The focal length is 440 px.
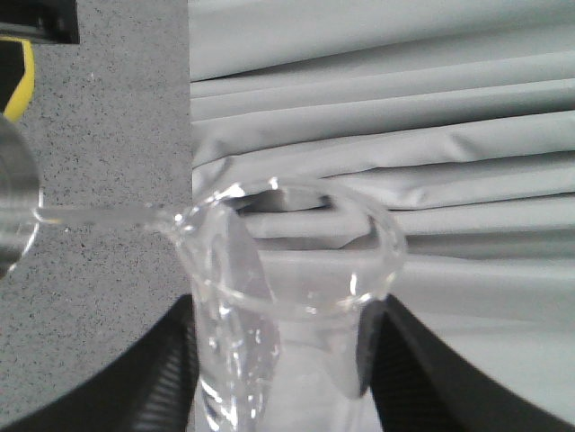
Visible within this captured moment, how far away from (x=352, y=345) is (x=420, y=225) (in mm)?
438

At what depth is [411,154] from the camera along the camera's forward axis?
51.2 centimetres

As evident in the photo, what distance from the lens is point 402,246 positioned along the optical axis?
1.691 ft

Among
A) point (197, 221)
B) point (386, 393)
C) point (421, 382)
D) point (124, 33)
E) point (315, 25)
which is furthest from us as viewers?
point (315, 25)

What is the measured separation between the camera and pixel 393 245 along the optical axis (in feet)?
1.70

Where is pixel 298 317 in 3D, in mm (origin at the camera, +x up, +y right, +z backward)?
(-23, 2, -90)

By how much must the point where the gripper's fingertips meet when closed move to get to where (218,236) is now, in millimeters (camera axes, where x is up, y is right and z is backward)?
(23, -21, -6)

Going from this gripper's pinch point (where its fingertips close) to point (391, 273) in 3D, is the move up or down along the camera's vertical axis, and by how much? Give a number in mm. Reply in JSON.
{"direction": "down", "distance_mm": 46}

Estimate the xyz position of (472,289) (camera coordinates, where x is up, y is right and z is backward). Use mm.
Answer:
(-96, 211, -517)

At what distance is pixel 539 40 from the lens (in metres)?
0.53

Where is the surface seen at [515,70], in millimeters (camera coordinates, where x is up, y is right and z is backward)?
(153, 254, -502)

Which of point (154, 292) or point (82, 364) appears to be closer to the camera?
point (82, 364)

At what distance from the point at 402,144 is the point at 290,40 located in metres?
0.20

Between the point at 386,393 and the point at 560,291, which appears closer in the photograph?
the point at 386,393

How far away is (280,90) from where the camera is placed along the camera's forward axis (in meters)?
0.57

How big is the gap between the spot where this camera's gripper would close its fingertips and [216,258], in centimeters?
2.7

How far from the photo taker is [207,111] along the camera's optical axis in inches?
23.74

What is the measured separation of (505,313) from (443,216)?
0.14 meters

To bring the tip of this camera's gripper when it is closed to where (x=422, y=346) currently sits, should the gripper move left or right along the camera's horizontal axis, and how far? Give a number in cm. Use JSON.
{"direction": "right", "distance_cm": 2.5}

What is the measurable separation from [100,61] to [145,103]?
77 mm

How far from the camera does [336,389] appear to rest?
0.308 ft

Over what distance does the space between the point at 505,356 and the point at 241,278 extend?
53.0cm

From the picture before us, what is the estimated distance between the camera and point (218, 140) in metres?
0.60

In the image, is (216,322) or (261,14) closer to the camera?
(216,322)

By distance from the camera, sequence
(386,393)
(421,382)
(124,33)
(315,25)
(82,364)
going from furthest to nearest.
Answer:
(315,25) → (124,33) → (82,364) → (386,393) → (421,382)

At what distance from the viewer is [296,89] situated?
1.842ft

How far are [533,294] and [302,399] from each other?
1.643 ft
